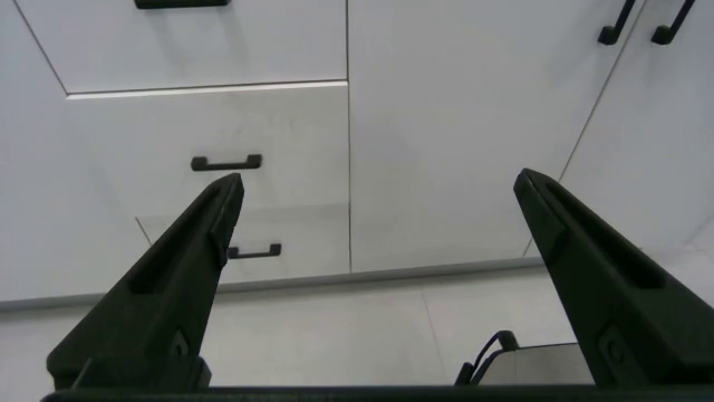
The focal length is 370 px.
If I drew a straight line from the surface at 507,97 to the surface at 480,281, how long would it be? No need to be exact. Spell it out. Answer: Fifty centimetres.
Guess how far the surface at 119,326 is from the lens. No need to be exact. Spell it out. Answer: Seven centimetres.
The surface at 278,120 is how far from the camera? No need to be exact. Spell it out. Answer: Fifty-three centimetres.
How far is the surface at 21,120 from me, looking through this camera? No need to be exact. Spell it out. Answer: Fifty centimetres.
